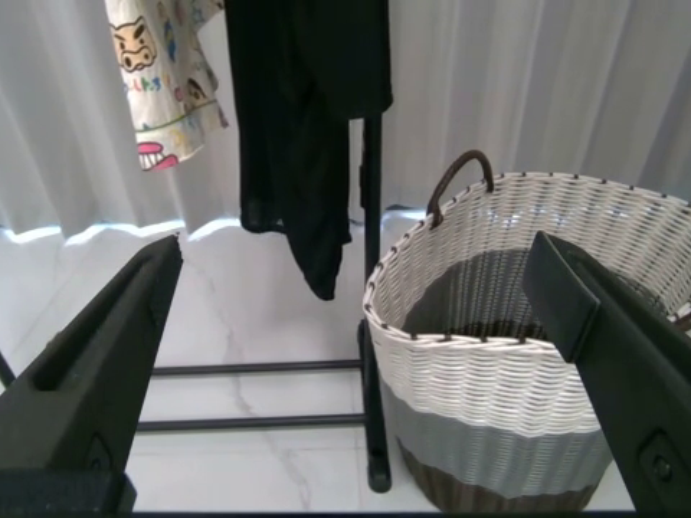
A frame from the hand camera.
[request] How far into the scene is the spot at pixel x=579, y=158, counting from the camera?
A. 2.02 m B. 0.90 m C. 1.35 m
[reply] C. 1.35 m
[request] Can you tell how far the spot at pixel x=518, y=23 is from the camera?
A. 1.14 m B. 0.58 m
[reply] A. 1.14 m
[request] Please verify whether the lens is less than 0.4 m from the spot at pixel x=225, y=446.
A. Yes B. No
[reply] B. No
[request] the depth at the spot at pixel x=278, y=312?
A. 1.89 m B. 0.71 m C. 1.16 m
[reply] C. 1.16 m
